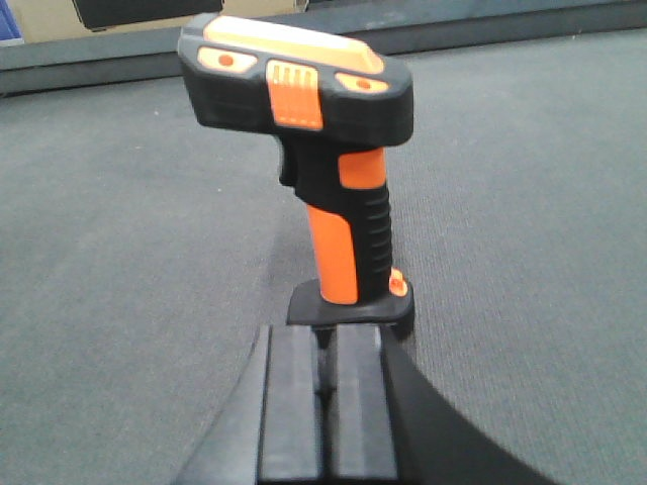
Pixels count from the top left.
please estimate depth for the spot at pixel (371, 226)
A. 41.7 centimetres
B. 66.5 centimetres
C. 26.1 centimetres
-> C
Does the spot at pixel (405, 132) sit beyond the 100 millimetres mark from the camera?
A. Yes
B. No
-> A
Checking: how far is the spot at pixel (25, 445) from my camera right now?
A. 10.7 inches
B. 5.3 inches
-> A
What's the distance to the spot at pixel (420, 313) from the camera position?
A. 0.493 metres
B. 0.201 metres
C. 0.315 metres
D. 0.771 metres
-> C
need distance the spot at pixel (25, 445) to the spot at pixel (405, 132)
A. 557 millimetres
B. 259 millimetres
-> B
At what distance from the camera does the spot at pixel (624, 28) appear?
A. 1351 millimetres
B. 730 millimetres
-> B
